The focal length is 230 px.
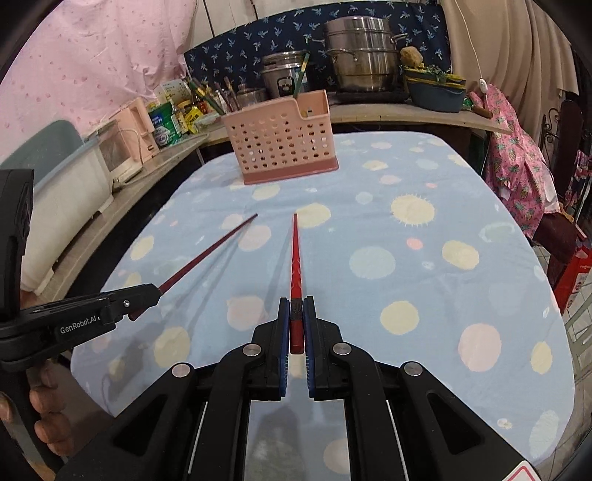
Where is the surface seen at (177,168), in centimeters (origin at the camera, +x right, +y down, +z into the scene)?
(-38.8, -26.1, 63.6)

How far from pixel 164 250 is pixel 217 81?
1.232 m

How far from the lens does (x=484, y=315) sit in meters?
0.154

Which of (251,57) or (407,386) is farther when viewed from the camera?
(251,57)

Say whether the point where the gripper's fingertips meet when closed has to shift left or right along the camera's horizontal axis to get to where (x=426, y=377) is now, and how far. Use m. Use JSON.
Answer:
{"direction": "right", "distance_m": 0.040}

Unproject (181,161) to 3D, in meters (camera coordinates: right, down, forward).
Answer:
(-0.380, -0.285, 0.646)

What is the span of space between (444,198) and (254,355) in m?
0.329

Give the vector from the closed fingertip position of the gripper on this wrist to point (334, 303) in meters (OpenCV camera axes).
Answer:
(0.033, 0.015, 0.081)

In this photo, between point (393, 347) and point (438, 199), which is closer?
point (393, 347)

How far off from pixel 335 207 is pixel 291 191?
90 millimetres

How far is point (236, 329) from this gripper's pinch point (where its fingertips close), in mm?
110

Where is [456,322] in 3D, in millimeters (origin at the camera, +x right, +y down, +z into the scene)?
(141, 65, 161)

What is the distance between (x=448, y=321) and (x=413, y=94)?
2.684ft

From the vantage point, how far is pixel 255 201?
37.5 cm

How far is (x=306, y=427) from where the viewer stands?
13.4 cm

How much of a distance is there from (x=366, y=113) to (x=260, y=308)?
0.646m

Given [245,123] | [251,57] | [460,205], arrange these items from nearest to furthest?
[460,205] → [245,123] → [251,57]

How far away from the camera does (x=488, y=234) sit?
21.6 cm

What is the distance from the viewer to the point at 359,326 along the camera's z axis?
0.188m

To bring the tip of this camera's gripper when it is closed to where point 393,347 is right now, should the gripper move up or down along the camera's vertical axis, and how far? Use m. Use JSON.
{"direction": "down", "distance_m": 0.045}

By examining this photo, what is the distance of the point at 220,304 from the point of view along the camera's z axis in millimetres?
237

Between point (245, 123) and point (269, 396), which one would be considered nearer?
point (269, 396)

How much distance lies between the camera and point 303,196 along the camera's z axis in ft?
1.154

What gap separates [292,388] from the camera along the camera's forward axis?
15.9 centimetres

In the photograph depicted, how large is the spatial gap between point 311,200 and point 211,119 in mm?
730

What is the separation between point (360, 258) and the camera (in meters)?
0.241

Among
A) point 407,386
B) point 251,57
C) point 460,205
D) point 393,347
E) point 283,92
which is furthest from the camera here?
point 251,57
